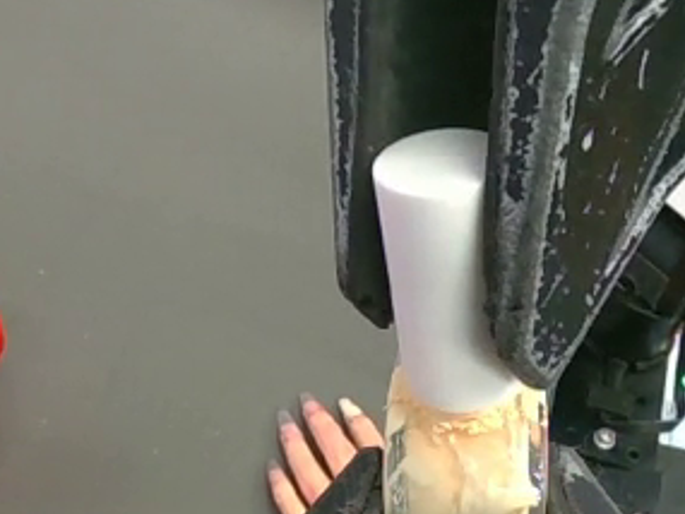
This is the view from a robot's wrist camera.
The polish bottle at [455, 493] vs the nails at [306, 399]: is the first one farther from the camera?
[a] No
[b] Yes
[a] No

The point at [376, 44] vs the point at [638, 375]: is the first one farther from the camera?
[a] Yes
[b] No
[b] No

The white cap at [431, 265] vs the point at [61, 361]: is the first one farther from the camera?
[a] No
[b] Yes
[a] No

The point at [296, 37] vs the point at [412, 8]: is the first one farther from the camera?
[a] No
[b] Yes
[b] Yes

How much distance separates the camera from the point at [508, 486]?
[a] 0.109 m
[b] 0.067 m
[a] 0.109 m

